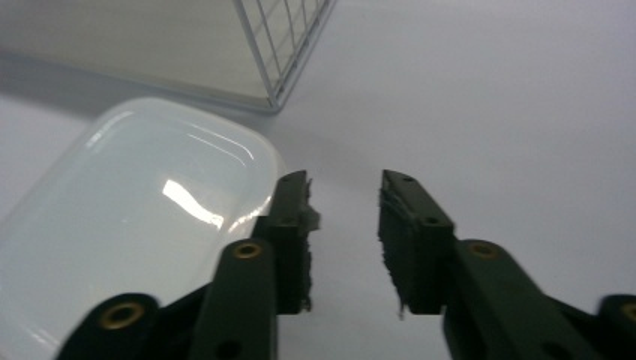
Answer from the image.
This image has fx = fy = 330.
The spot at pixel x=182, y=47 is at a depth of 0.26 m.
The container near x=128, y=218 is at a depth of 0.21 m.
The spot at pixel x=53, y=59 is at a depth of 0.28 m.
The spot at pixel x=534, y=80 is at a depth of 0.22 m.
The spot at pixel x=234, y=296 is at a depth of 0.06 m.
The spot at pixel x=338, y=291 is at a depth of 0.18 m.
